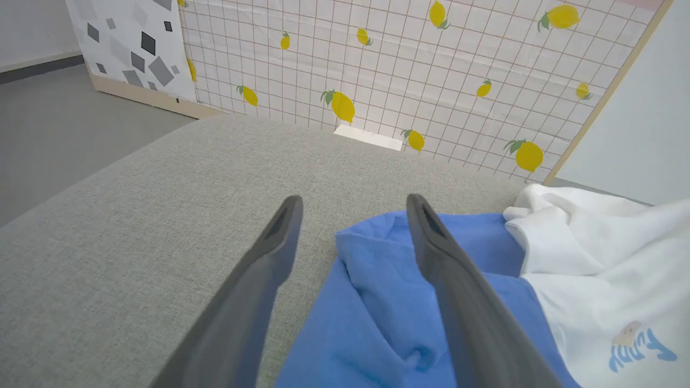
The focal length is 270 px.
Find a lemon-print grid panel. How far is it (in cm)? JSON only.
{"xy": [404, 70], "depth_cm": 71.8}
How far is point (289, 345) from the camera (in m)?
0.146
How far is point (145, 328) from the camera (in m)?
0.140
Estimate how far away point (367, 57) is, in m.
0.724
